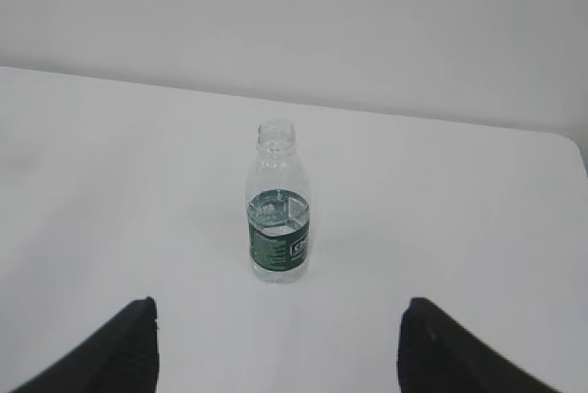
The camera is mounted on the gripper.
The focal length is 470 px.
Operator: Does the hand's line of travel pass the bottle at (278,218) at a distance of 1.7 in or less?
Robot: no
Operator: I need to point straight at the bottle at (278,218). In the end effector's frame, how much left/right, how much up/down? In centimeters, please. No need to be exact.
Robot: Right by 1 cm and down by 10 cm.
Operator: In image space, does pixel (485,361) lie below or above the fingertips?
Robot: Below.
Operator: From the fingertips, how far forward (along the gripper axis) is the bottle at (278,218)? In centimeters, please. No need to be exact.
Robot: About 27 cm.
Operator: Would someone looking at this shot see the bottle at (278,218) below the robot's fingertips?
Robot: No.
